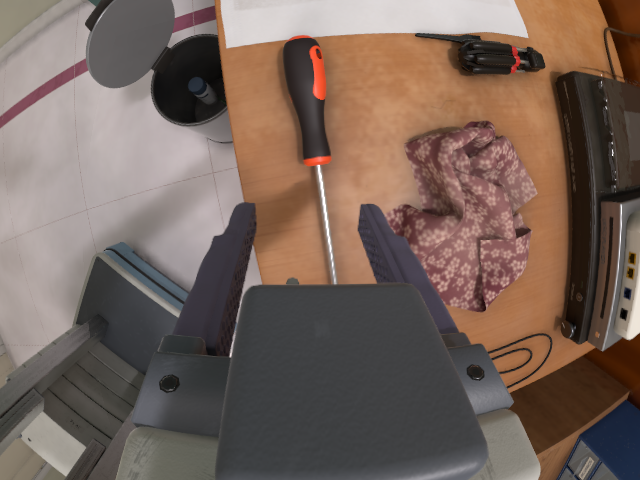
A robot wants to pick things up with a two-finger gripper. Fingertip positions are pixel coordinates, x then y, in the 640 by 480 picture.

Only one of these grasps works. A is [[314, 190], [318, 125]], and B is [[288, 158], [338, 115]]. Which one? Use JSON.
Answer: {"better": "B", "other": "too_narrow"}

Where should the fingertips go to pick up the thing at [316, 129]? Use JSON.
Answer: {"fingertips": [[291, 164], [342, 156]]}

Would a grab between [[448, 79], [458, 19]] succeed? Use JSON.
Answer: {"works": false, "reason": "off_balance"}

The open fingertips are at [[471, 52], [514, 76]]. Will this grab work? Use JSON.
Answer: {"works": false, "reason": "too_narrow"}

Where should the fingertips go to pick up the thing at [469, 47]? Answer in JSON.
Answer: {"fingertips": [[485, 39], [502, 89]]}

